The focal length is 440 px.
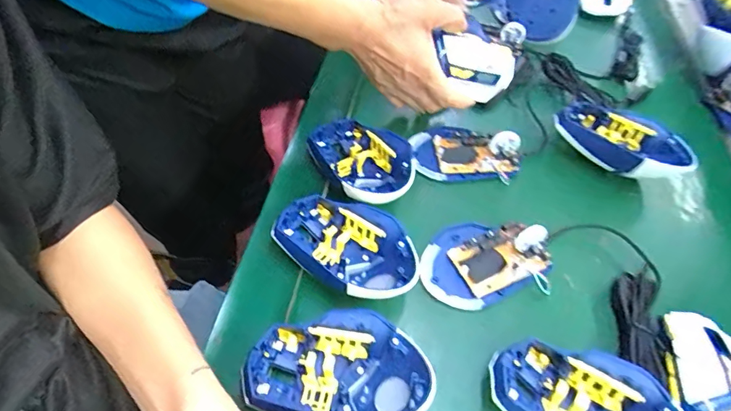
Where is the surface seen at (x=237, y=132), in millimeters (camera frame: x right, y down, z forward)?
(-217, -123, 722)

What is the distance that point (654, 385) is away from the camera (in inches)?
11.48

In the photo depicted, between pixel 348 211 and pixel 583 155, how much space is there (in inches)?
9.76

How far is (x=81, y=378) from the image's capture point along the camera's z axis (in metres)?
0.29

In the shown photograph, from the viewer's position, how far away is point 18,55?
22.5 cm

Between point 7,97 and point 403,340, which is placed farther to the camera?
point 403,340

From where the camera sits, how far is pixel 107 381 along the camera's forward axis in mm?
300

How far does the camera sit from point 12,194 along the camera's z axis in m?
0.25

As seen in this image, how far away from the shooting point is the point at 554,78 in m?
0.52

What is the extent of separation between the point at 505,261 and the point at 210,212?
0.56 meters

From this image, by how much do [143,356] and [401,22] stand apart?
31.9cm

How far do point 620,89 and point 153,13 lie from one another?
1.701ft

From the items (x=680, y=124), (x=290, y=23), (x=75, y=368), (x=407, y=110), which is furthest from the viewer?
(x=680, y=124)

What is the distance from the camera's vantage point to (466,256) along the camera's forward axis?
373 mm

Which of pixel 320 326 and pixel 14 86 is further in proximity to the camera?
pixel 320 326

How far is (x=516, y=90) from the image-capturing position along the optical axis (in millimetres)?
514

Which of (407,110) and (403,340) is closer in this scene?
(403,340)

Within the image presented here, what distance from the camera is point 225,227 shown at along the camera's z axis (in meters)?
0.78

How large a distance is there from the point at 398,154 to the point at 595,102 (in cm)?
23.1

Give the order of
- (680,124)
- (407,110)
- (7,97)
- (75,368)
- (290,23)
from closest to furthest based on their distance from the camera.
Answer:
(7,97)
(75,368)
(290,23)
(407,110)
(680,124)

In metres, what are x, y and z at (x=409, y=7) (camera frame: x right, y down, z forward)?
(0.037, -0.170, 0.376)

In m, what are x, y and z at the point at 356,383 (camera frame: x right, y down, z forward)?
(-0.007, 0.123, 0.303)

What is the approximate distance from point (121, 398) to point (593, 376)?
323mm
